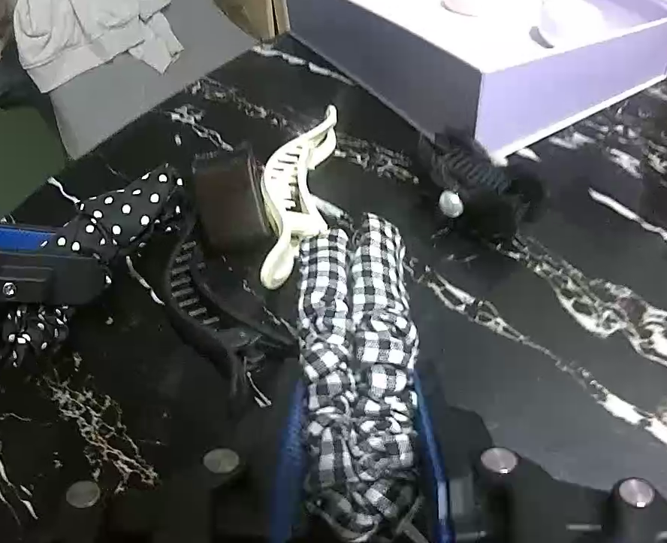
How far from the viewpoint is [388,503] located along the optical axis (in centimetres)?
9.4

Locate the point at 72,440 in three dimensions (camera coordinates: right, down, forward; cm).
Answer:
(-11.0, 7.1, 16.2)

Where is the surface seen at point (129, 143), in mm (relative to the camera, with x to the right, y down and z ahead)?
(-139, -85, 283)

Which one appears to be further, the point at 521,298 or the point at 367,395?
the point at 521,298

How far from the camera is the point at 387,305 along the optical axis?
124 millimetres

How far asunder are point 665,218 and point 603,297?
72 mm

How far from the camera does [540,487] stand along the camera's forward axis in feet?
0.229

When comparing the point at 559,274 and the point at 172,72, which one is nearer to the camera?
the point at 559,274

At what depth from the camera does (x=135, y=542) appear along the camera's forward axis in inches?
2.62

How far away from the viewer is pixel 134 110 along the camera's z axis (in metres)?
0.781

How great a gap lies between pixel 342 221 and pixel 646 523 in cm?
18.1

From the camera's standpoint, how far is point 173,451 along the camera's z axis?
0.158 metres

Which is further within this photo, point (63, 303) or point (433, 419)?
point (63, 303)

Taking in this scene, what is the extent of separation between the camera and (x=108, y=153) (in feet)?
0.918

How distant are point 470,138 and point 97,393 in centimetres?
20.7

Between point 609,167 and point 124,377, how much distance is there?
26.8cm

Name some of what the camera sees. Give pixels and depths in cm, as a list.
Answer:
- black marble counter (624, 303): 17.2 cm
- open white box (481, 32): 32.0 cm
- checked scrunchie (357, 326): 12.0 cm

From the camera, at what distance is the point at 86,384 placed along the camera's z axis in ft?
0.584
